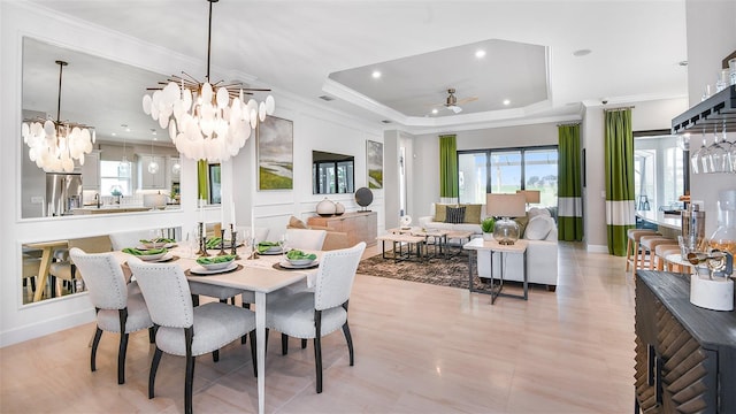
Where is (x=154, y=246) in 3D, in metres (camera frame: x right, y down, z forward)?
(-1.69, 0.31, 2.83)

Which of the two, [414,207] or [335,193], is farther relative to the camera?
[414,207]

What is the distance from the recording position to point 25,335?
299 centimetres

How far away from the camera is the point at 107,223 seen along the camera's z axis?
357 centimetres

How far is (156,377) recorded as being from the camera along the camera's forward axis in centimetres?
236

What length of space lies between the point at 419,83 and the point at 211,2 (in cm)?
364

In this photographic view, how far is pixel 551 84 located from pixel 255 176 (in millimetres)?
4637

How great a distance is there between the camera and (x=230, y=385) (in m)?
2.27

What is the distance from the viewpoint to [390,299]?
395 centimetres

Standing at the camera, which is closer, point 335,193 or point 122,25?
point 122,25

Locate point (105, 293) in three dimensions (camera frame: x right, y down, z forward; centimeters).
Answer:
(-163, 54, 222)

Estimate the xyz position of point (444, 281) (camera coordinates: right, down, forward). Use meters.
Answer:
(1.00, 0.97, 4.66)

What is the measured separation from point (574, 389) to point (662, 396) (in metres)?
1.08

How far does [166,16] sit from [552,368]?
4.23m

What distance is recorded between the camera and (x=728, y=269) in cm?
122

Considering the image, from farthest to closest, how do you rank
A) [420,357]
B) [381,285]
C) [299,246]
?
[381,285]
[299,246]
[420,357]

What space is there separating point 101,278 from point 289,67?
3.26m

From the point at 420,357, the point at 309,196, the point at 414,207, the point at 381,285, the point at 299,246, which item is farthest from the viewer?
the point at 414,207

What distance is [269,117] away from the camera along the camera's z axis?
536cm

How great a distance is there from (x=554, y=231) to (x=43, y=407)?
486 centimetres

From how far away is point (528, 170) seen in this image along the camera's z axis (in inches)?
339

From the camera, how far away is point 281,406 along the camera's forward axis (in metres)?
2.04

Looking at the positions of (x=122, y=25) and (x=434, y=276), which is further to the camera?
(x=434, y=276)
